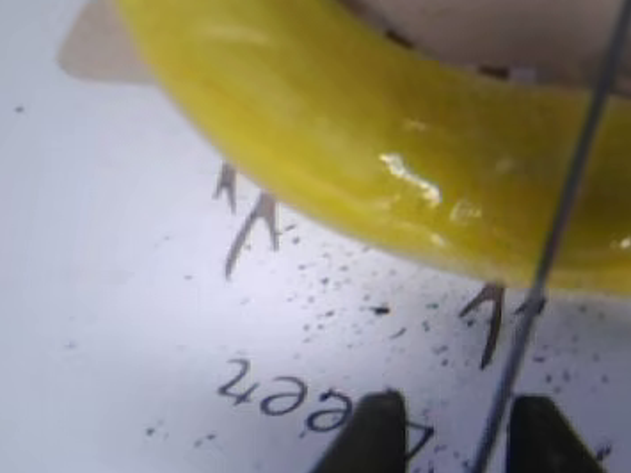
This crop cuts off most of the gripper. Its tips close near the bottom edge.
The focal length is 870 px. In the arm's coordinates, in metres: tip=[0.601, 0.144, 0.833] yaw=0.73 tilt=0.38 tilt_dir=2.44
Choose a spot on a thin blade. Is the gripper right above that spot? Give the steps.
Thin blade: pixel (582, 136)
Going straight down, the gripper lands at: (469, 403)
Error right in the image ≈ 0.018 m
Error up in the image ≈ 0.048 m
Image right, in the arm's axes = (cos(yaw), sin(yaw)) = (cos(0.73), sin(0.73)) = (0.745, 0.667)
Image up, in the arm's axes = (-sin(yaw), cos(yaw)) = (-0.667, 0.745)
Move = error right · image right + error up · image up = 0.018 · (0.745, 0.667) + 0.048 · (-0.667, 0.745) = (-0.019, 0.048) m
New position = tip + move = (0.601, 0.144) + (-0.019, 0.048) = (0.582, 0.192) m
Distance to move = √((-0.019)² + 0.048²) = 0.052 m
Lined up (within 0.02 m)? 0.052 ≥ 0.02, so no
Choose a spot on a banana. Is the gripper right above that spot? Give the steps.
Banana: pixel (457, 173)
Going straight down, the gripper lands at: (469, 403)
Error right in the image ≈ -0.002 m
Error up in the image ≈ 0.042 m
Image right, in the arm's axes = (cos(yaw), sin(yaw)) = (cos(0.73), sin(0.73)) = (0.745, 0.667)
Image up, in the arm's axes = (-sin(yaw), cos(yaw)) = (-0.667, 0.745)
Move = error right · image right + error up · image up = -0.002 · (0.745, 0.667) + 0.042 · (-0.667, 0.745) = (-0.030, 0.030) m
New position = tip + move = (0.601, 0.144) + (-0.030, 0.030) = (0.571, 0.174) m
Distance to move = √((-0.030)² + 0.030²) = 0.042 m
Lined up (within 0.02 m)? 0.042 ≥ 0.02, so no
